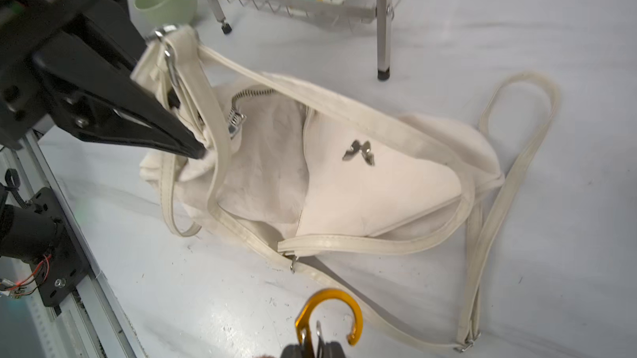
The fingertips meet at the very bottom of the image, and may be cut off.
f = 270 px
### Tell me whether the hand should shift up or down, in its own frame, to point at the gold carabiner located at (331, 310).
down

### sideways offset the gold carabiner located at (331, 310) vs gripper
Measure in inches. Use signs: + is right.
0.7

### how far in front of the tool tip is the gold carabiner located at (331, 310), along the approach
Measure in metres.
0.135

